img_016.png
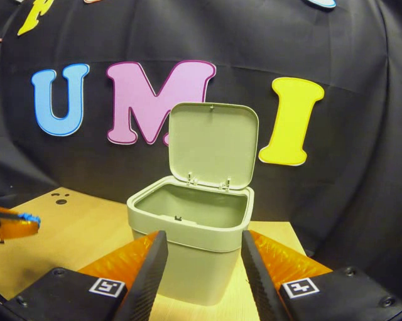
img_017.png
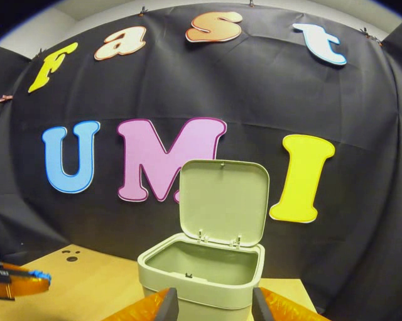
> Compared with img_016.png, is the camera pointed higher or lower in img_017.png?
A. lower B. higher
B. higher
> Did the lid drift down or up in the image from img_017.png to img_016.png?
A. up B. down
A. up
